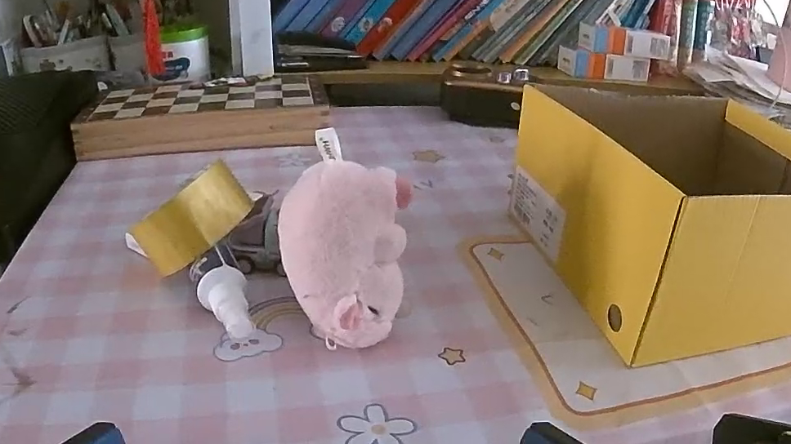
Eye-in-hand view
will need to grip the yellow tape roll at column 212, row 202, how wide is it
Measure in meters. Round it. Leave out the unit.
0.04
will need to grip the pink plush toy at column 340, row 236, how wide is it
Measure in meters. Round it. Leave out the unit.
0.07
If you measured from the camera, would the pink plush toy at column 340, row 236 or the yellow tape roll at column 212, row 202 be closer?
pink plush toy
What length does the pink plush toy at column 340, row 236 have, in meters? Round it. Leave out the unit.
0.11
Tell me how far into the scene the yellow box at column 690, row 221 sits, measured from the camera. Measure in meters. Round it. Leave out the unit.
0.29
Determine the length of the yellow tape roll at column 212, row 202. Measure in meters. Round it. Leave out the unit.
0.08
